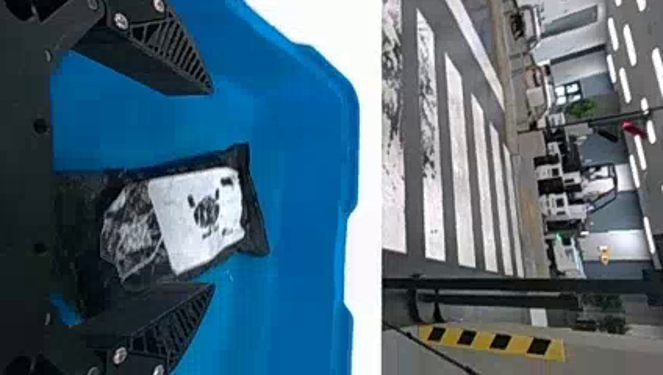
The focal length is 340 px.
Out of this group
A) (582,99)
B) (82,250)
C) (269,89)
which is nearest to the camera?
(82,250)

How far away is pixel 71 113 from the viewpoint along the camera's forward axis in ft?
0.639

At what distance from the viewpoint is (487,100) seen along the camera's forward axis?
5.186m

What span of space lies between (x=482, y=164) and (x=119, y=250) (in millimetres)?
4638

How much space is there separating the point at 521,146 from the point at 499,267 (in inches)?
132.62

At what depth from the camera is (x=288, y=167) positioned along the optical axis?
1.072 ft

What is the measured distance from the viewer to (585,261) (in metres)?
8.067

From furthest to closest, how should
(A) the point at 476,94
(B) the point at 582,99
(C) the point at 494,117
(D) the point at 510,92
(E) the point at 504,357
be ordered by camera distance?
1. (B) the point at 582,99
2. (D) the point at 510,92
3. (C) the point at 494,117
4. (A) the point at 476,94
5. (E) the point at 504,357

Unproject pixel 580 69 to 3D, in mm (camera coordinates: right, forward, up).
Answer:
(5710, 7868, 2727)

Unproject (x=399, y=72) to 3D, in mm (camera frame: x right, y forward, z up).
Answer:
(481, 2596, 869)

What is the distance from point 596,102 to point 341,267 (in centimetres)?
965.0

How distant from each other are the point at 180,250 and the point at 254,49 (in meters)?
0.158

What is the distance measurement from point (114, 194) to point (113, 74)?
88 mm

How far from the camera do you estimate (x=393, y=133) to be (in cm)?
234.8

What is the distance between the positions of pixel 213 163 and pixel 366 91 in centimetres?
32.1

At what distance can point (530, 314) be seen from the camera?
5.495m

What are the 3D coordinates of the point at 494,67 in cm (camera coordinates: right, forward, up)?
(287.9, 614.6, 215.1)

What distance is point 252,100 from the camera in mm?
310

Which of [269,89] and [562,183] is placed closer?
[269,89]

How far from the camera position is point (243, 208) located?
25.2cm

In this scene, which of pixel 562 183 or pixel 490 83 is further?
pixel 562 183

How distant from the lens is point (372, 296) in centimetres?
43.7

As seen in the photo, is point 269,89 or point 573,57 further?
point 573,57
